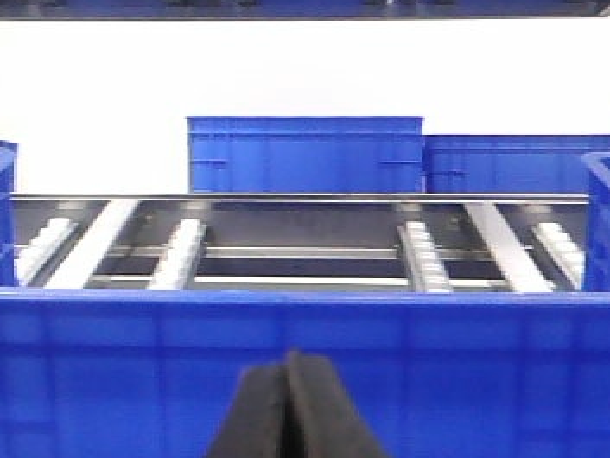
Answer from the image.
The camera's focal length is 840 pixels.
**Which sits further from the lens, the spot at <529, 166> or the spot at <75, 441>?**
The spot at <529, 166>

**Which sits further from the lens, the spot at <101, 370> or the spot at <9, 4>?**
The spot at <9, 4>

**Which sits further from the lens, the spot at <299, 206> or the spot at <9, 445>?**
The spot at <299, 206>

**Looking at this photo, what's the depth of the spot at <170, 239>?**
Around 107.4 centimetres

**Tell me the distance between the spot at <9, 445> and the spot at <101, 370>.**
Around 7.5 centimetres

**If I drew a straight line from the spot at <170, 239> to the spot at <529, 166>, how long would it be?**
Around 72.8 centimetres

